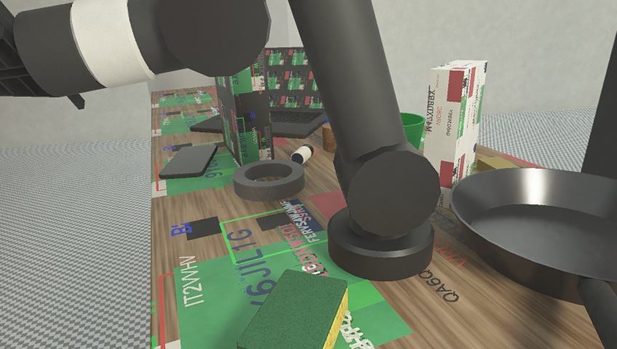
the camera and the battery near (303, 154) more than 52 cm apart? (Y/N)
Y

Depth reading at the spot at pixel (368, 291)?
~34.7 cm

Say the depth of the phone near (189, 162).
~68.0 cm

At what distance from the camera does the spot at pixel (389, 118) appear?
~32.3 cm

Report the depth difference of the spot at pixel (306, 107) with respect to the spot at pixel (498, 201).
~52.6 cm

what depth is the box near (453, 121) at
~44.5 cm

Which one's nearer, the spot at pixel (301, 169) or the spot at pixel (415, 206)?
the spot at pixel (415, 206)

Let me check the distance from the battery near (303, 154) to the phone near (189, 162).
~21.3 cm

